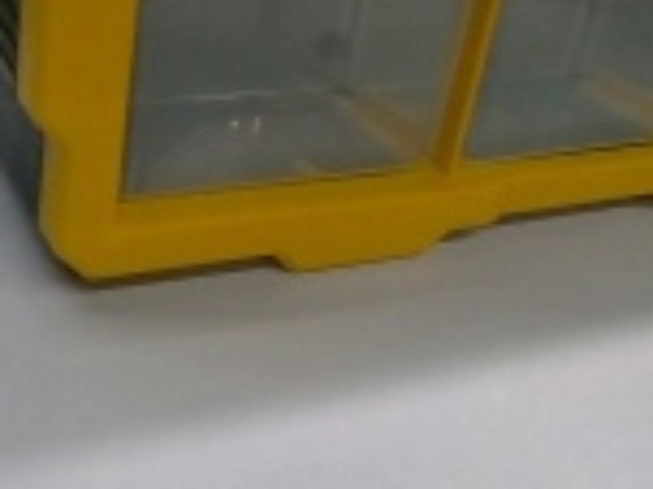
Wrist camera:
what depth is the spot at pixel column 153, row 348 at
I need it in cm. Return JSON. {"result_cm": 25.0}
what depth is the spot at pixel column 585, row 41 at
I need it in cm. Return JSON. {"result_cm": 33.3}
what depth is the spot at pixel column 391, row 227 at
I need it in cm. Return JSON. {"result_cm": 30.6}
what depth is the spot at pixel column 547, row 188 at
I need it in cm. Return JSON. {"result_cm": 34.5}
what depth is the spot at pixel column 309, row 183 at
I need it in cm. Return JSON. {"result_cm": 29.4}
what depth is the spot at pixel column 564, row 344 at
I need it in cm. Return JSON. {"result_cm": 29.3}
I need to know if the spot at pixel column 41, row 93 is closer than 15 cm to the camera. Return JSON. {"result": false}
